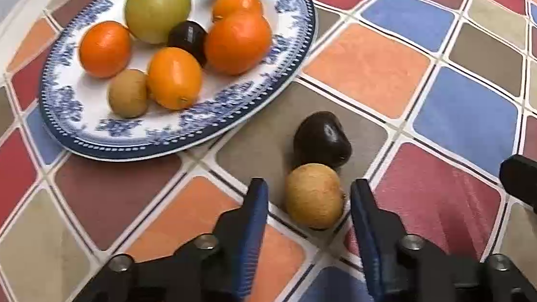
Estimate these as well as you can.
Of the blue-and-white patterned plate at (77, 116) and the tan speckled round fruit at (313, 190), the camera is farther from the blue-and-white patterned plate.
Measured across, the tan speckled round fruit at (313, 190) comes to one inch.
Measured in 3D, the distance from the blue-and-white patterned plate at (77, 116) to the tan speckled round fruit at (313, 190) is six inches.
